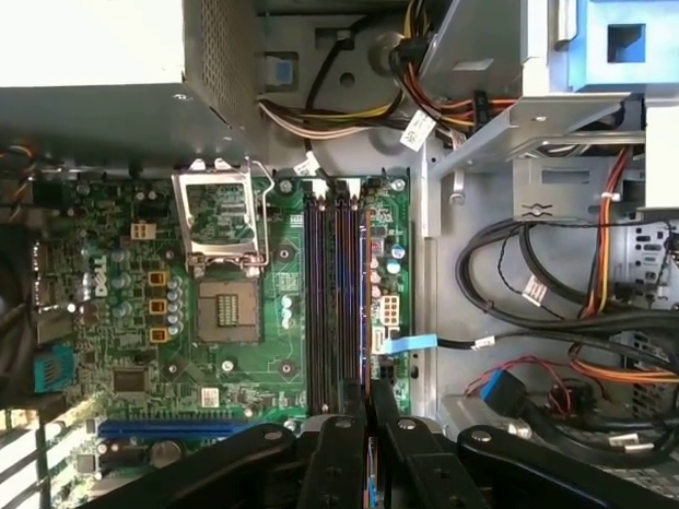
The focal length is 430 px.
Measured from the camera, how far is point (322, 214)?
0.273 m

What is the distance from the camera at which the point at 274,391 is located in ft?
0.928

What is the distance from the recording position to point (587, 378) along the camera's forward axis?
0.939 ft

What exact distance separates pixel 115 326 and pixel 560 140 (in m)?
0.279

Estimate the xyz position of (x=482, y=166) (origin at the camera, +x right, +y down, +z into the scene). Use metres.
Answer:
(0.086, -0.053, 0.261)

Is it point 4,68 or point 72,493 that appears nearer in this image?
point 4,68

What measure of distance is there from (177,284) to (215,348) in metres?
0.049

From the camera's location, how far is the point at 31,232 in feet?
0.762

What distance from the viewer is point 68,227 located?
27.9cm

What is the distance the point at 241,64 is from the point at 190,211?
0.097 metres

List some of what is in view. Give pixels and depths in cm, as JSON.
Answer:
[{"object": "CPU socket", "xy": [221, 309], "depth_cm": 28.0}]

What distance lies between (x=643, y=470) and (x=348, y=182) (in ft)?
0.678

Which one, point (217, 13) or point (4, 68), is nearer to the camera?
point (4, 68)

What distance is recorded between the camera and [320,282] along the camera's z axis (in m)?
0.275

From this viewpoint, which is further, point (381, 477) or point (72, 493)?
point (72, 493)

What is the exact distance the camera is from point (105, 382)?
28.3 cm

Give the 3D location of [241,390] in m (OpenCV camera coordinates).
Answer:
(-0.065, 0.090, 0.283)

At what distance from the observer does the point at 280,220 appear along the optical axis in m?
0.279
